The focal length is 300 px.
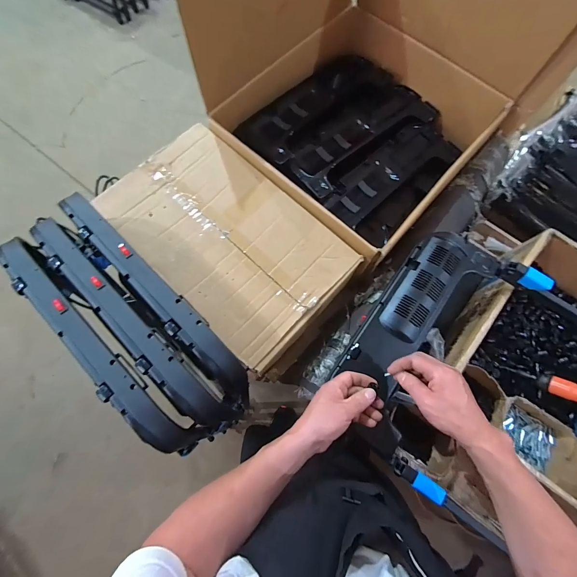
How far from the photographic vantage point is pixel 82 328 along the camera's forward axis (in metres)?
0.475

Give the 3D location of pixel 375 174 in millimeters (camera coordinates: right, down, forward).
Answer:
(238, -314, 824)

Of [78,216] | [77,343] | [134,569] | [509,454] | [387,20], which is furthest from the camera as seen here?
[387,20]

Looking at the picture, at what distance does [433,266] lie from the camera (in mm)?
644

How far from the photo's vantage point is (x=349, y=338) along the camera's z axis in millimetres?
653

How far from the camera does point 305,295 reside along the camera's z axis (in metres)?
0.637

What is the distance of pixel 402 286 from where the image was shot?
24.98 inches

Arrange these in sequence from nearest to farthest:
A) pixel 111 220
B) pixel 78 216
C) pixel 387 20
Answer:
pixel 78 216
pixel 111 220
pixel 387 20

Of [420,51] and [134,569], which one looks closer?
[134,569]

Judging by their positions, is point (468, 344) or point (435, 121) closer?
point (468, 344)

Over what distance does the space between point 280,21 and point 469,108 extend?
564 mm

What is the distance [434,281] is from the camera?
0.635 meters

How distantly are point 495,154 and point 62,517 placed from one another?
225.3cm

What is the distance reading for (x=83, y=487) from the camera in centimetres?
147.6

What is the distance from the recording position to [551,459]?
0.698 m

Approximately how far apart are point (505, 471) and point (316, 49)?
104.4cm

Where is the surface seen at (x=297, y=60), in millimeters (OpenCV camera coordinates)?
(25, -632, 829)

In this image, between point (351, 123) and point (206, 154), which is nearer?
point (206, 154)

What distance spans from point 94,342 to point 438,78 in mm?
1071

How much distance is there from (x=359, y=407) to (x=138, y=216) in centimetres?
61.0

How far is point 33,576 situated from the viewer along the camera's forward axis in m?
1.339

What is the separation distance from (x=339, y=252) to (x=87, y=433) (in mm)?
1623

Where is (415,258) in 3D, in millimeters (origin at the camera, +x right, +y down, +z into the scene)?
(277, -65, 654)
